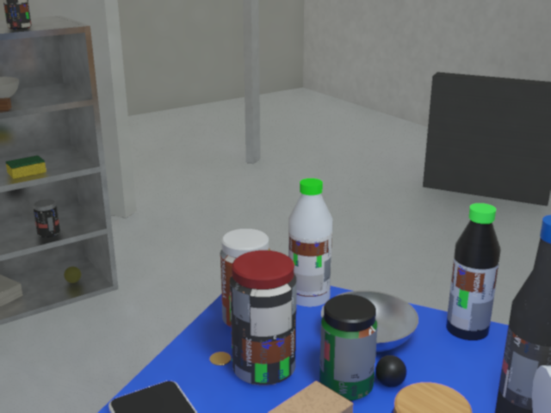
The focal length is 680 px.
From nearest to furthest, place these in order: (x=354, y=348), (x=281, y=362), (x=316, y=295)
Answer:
(x=354, y=348)
(x=281, y=362)
(x=316, y=295)

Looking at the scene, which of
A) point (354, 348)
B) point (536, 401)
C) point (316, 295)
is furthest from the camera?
point (316, 295)

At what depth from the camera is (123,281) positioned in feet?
7.677

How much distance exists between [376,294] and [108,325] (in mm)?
1391

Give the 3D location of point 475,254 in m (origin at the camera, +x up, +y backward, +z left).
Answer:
(-0.056, -0.798, -0.237)

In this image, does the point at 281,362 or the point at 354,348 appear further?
the point at 281,362

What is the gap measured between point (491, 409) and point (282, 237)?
6.405 feet

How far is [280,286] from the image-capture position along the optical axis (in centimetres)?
71.6

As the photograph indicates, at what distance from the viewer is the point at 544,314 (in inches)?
24.67

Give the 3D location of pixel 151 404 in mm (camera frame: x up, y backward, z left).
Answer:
(-212, -721, 133)

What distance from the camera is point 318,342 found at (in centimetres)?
84.0

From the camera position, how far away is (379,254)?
2.527 m

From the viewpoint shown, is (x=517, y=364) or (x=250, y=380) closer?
(x=517, y=364)

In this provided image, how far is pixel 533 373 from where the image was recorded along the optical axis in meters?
0.650

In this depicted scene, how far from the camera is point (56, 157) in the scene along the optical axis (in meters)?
2.187

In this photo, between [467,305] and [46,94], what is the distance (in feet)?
5.380

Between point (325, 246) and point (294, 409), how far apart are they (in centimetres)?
26.9

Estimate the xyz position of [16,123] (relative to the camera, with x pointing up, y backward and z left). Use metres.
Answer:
(0.268, -2.183, 0.836)

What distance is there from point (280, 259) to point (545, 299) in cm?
27.3

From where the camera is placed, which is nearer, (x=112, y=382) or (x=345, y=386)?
(x=345, y=386)

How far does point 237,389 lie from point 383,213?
2.180m

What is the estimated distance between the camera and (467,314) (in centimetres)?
83.0

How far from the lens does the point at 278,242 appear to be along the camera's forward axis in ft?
8.605
